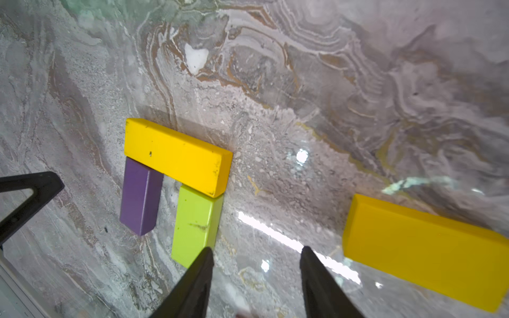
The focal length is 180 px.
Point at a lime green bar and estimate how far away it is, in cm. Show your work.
Location: (198, 209)
Endpoints: (175, 224), (216, 232)
Span in the image = sqrt((216 - 175)**2 + (232 - 224)**2) = 42 px
Real span ~ 3.2 cm
Distance = focal length * real span / span in the image = 180 * 3.2 / 42 = 13.7 cm
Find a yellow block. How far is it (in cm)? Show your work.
Location: (183, 157)
Endpoints: (167, 175), (183, 134)
Span in the image = sqrt((183 - 167)**2 + (175 - 134)**2) = 44 px
Real span ~ 3.1 cm
Distance = focal length * real span / span in the image = 180 * 3.1 / 44 = 12.7 cm
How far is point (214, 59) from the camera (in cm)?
12.3
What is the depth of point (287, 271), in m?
0.125
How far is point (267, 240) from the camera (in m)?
0.127
